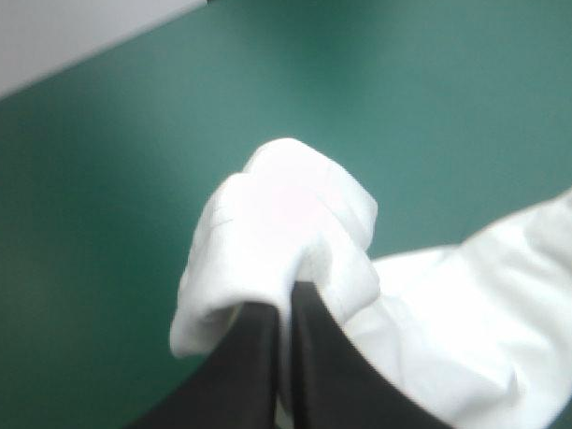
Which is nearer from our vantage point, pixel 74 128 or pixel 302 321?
pixel 302 321

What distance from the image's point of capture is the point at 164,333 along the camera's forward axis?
440 millimetres

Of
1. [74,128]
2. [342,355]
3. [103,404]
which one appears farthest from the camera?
[74,128]

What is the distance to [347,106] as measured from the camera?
0.51 m

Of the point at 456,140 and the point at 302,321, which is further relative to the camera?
the point at 456,140

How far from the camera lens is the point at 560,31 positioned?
1.700 feet

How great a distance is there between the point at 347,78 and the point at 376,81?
0.03m

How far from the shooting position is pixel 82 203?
19.85 inches

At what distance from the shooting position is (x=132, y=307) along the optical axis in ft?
1.49

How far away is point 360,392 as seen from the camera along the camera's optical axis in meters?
0.07

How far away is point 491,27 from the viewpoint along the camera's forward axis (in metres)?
0.53

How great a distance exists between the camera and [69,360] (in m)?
0.44

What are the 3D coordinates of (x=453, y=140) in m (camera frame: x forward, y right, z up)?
(0.480, 0.174, 0.077)

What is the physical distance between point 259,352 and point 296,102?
18.41 inches

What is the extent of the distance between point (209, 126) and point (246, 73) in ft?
0.27

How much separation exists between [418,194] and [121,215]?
310 millimetres

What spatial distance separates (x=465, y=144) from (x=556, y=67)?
0.463ft

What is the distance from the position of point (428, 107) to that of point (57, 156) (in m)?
0.42

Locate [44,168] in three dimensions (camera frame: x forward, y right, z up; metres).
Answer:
(0.526, -0.275, 0.052)

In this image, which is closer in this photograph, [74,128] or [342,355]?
[342,355]

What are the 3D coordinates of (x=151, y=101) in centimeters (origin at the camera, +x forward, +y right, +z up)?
(55.0, -16.1, 13.6)

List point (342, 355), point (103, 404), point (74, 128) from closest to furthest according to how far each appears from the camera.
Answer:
point (342, 355) → point (103, 404) → point (74, 128)

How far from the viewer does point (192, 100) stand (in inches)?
21.44
